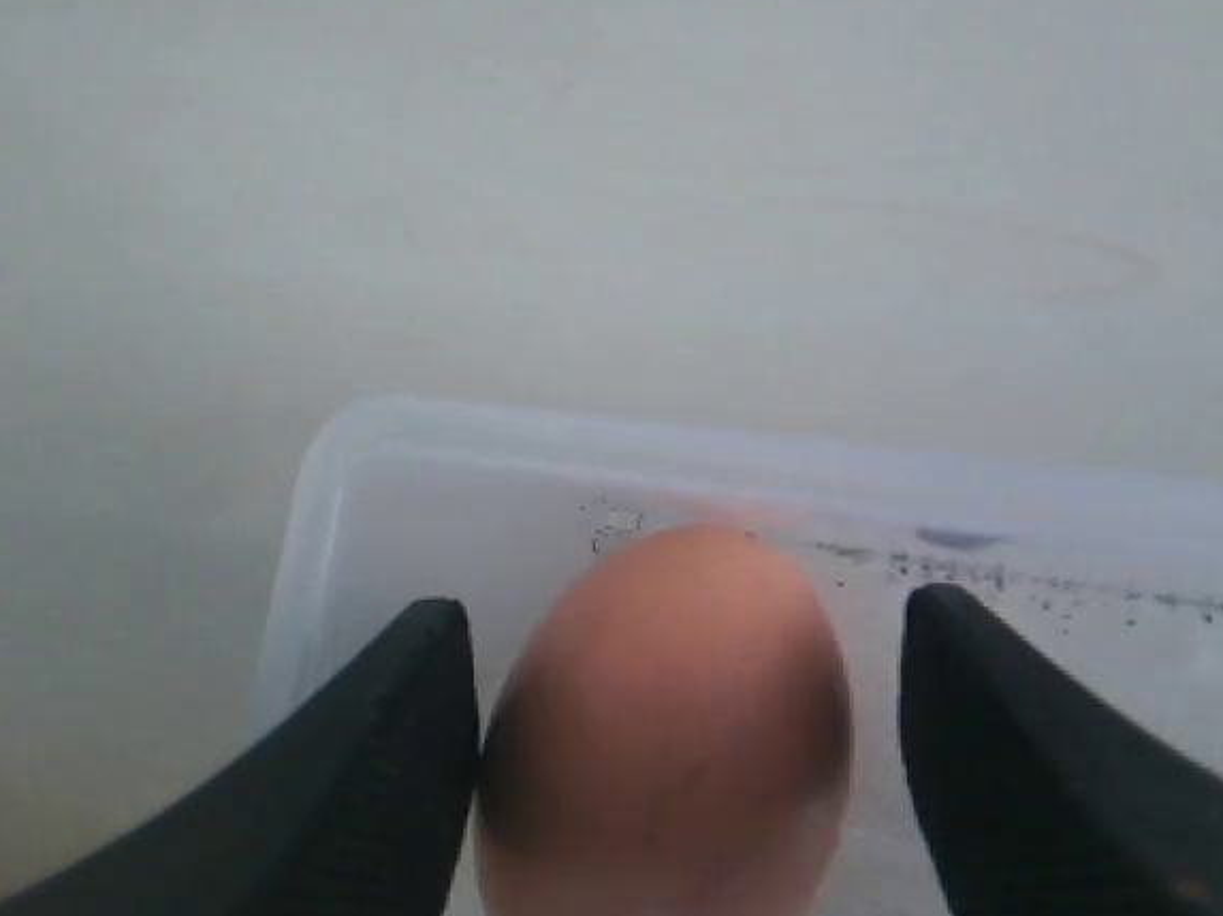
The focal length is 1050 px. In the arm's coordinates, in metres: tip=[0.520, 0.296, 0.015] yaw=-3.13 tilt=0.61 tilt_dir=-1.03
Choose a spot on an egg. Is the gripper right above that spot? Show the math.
Egg: at (666, 727)
Spot straight below the gripper: (686, 674)
Offset right in the image ≈ 0.004 m
Offset up in the image ≈ -0.003 m
Image right, in the arm's axes = (cos(yaw), sin(yaw)) = (cos(-3.13), sin(-3.13)) = (-1.000, -0.012)
Image up, in the arm's axes = (-sin(yaw), cos(yaw)) = (0.012, -1.000)
Move = offset right × image right + offset up × image up = 0.004 × (-1.000, -0.012) + (-0.003) × (0.012, -1.000) = (-0.004, 0.003) m
Goal = tip + move = (0.520, 0.296) + (-0.004, 0.003) = (0.516, 0.299) m
Distance to move = √((-0.004)² + 0.003²) = 0.005 m
Lined up (within 0.02 m)? 0.005 < 0.02, so yes
